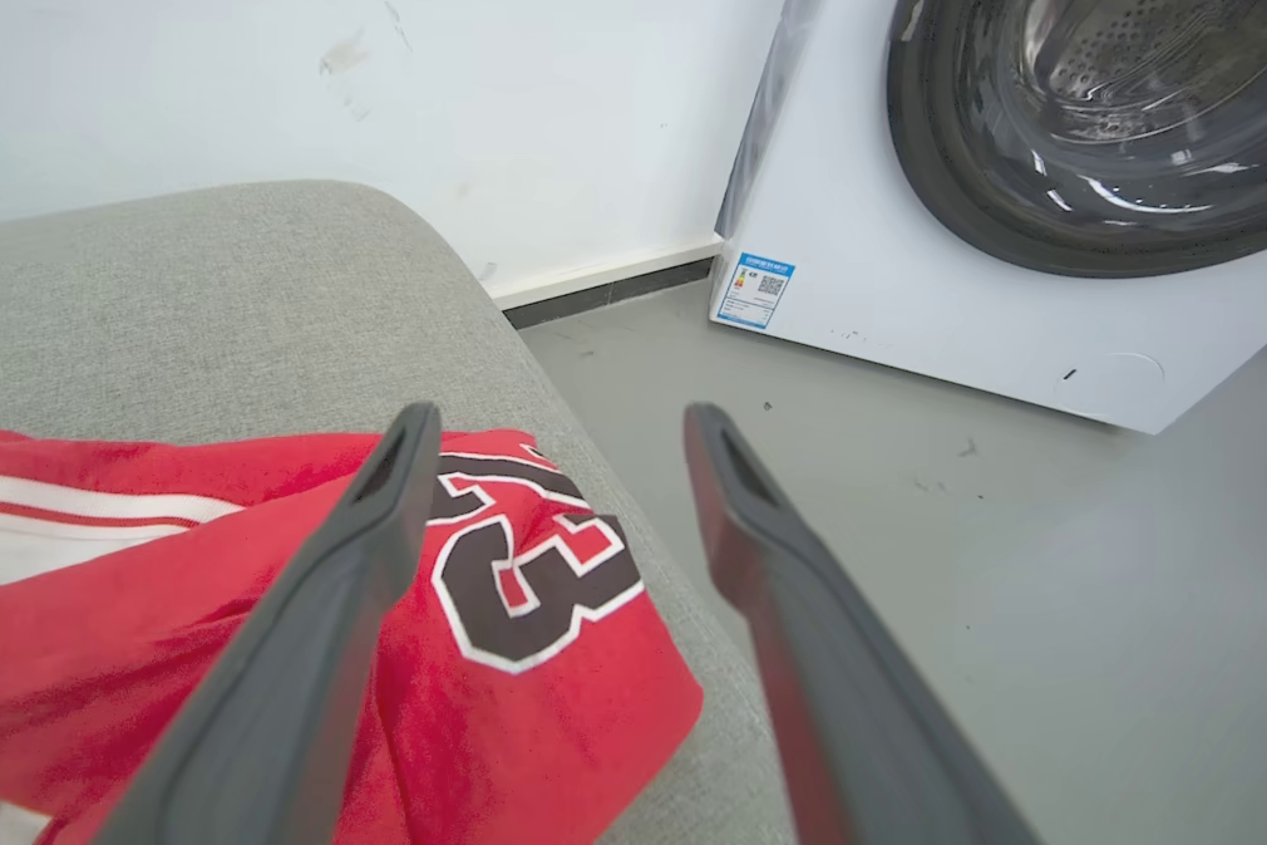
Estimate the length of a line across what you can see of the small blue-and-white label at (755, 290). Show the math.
Real span ≈ 10.6 cm
Endpoints: (740, 326), (768, 259)
Span in pixels = √((768 - 740)² + (326 - 259)²) = 73 px
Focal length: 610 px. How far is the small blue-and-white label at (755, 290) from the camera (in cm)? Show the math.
Distance = focal length · real span / span in pixels = 610 · 10.6 / 73 = 88.6 cm
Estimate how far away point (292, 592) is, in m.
0.071
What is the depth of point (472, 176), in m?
0.683
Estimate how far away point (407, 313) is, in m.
0.318
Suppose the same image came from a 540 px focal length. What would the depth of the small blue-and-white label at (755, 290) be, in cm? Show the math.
Distance = focal length · real span / span in pixels = 540 · 10.6 / 73 = 78.4 cm
